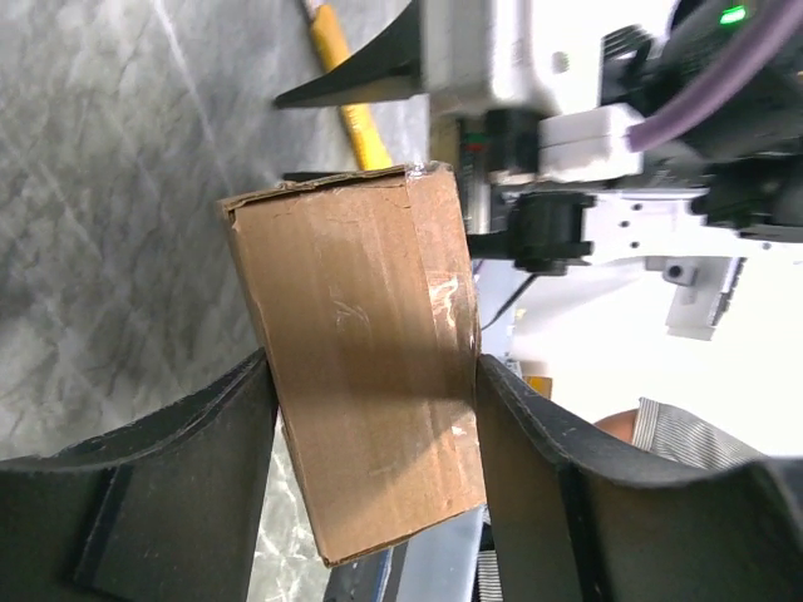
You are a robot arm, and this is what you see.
Which is the more faraway one, the box or the yellow utility knife?
Answer:
the yellow utility knife
How long would the box be if I held it up to a ruler?
Answer:
roughly 4.2 in
How wide is the box, so I know how far to open the claw?
Answer:
roughly 2.3 in
How far does the box at x=353, y=260 sit from the yellow utility knife at x=324, y=25?
Answer:
roughly 8.3 in
